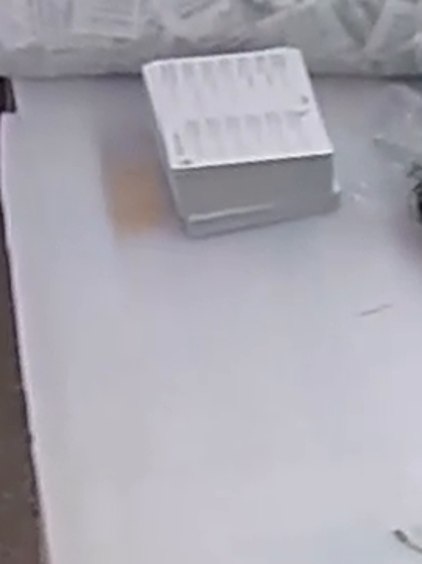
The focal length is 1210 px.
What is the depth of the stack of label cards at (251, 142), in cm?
70.2
